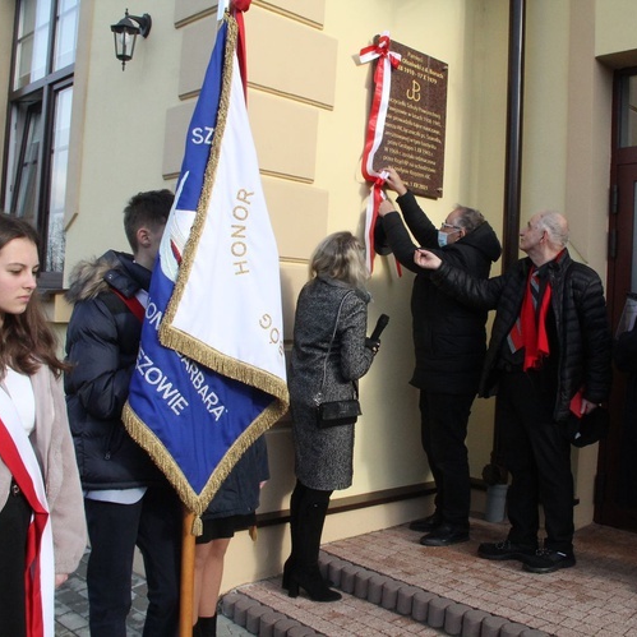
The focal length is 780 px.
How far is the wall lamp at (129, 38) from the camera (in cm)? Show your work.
Edge pixels: (148, 13), (116, 58)
Real span ≈ 31.4 cm
Span in the image = sqrt((148 - 116)^2 + (58 - 13)^2) = 55 px
Distance from the camera = focal length * real span / span in the image = 780 * 31.4 / 55 = 445.3 cm
